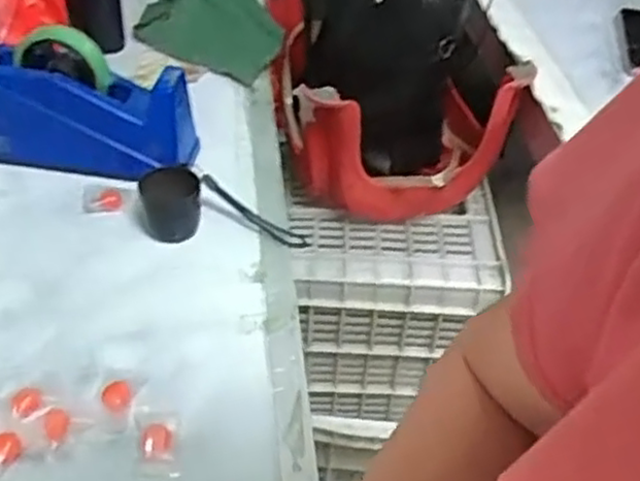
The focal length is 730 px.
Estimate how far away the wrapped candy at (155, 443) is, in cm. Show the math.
Endpoints: (157, 411), (158, 476)
True size: about 4.3 cm
Apparent size = sqrt((158 - 157)^2 + (476 - 411)^2) = 65 px
Depth = focal length * true size / apparent size = 730 * 4.3 / 65 = 48.3 cm
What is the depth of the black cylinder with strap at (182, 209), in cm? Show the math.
Endpoints: (147, 230), (303, 235)
True size: about 13.9 cm
Apparent size = sqrt((303 - 147)^2 + (235 - 230)^2) = 156 px
Depth = focal length * true size / apparent size = 730 * 13.9 / 156 = 65.0 cm
